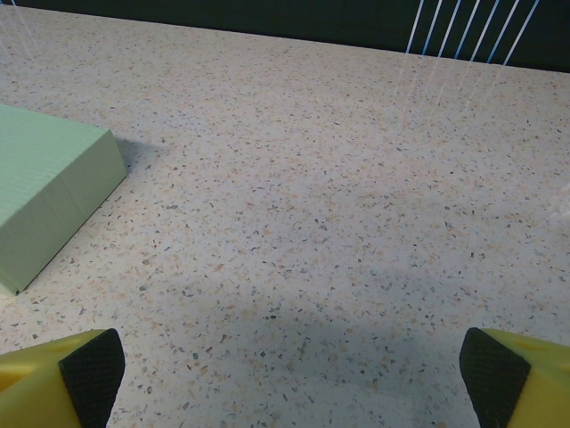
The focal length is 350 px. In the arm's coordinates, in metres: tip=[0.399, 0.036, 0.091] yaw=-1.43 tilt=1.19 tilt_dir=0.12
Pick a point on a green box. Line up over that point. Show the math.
Green box: at (49, 192)
Spot straight below the gripper: (280, 420)
Offset right in the image ≈ -0.133 m
Offset up in the image ≈ 0.104 m
Image right, in the arm's axes = (cos(yaw), sin(yaw)) = (cos(-1.43), sin(-1.43)) = (0.140, -0.990)
Image up, in the arm's axes = (-sin(yaw), cos(yaw)) = (0.990, 0.140)
Move = offset right × image right + offset up × image up = -0.133 × (0.140, -0.990) + 0.104 × (0.990, 0.140) = (0.084, 0.146) m
New position = tip + move = (0.399, 0.036) + (0.084, 0.146) = (0.483, 0.182) m
Distance to move = √(0.084² + 0.146²) = 0.168 m
Lined up before the move (within 0.02 m)? 0.168 ≥ 0.02, so no
